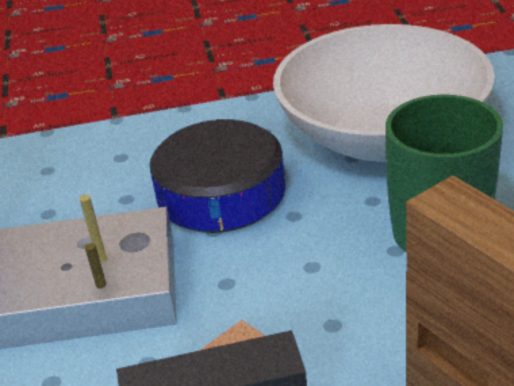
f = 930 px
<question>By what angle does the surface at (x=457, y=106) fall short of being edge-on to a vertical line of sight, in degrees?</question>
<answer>1°</answer>
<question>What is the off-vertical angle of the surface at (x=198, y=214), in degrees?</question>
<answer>0°</answer>
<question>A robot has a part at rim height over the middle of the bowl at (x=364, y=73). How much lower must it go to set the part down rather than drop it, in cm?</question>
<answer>4.3 cm</answer>
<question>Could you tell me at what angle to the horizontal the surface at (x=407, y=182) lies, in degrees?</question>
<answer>89°</answer>
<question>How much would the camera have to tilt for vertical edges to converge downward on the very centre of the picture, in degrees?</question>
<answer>54°</answer>
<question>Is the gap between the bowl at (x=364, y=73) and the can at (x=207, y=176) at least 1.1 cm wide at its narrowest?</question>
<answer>Yes</answer>
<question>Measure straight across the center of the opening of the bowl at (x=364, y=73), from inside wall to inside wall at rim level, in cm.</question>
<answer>13.8 cm</answer>
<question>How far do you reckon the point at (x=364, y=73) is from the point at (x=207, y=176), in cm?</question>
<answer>17.4 cm</answer>
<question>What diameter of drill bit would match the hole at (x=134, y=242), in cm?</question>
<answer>1.8 cm</answer>
